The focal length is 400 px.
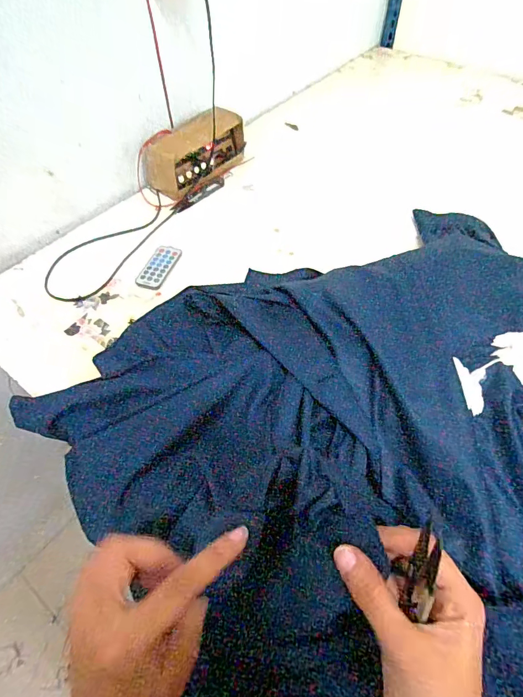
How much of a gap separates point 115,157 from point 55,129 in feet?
0.312

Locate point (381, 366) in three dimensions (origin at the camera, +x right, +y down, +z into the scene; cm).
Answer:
(12.2, 1.8, 40.8)

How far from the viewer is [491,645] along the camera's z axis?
1.039 ft

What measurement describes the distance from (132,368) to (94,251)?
0.249m

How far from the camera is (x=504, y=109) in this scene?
0.856 m

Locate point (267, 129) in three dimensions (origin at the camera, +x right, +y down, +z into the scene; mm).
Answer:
(12, -441, 808)

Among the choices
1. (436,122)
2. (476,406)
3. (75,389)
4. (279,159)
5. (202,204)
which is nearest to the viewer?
(476,406)

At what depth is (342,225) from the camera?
0.654m

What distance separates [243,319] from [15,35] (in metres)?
0.447

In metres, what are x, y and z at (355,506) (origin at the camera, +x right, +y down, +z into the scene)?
(0.087, 0.146, 0.371)

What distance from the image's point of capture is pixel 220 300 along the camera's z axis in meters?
0.504

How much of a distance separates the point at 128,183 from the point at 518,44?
1.522 meters

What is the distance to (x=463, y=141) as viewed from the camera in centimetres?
80.6

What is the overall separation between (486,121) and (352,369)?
0.753 meters

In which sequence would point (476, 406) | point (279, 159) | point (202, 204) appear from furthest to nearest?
1. point (279, 159)
2. point (202, 204)
3. point (476, 406)

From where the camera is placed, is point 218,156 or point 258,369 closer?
point 258,369

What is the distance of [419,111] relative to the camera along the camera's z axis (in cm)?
87.8

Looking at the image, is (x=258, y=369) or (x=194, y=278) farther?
(x=194, y=278)

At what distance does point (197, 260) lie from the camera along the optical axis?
60.0cm

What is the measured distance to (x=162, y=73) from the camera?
0.636 m

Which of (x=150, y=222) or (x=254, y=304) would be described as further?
(x=150, y=222)

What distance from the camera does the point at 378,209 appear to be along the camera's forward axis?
670 mm

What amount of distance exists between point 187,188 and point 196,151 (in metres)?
0.065
